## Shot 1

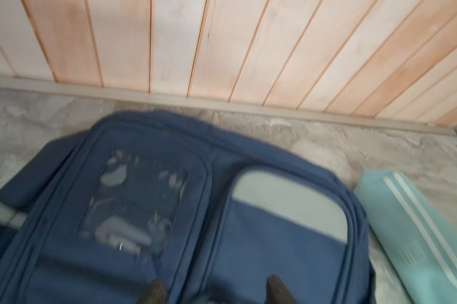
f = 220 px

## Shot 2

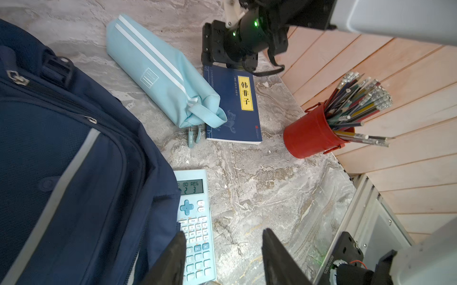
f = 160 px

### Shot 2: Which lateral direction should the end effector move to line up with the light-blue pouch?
Left

